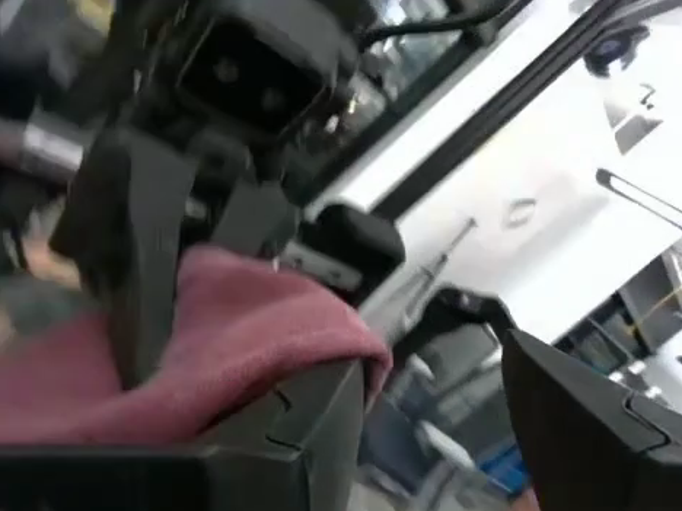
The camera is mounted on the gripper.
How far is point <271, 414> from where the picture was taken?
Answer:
about 6.4 cm
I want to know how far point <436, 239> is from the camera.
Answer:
about 327.1 cm
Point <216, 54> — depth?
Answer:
about 17.9 cm
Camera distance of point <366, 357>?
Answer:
about 9.0 cm
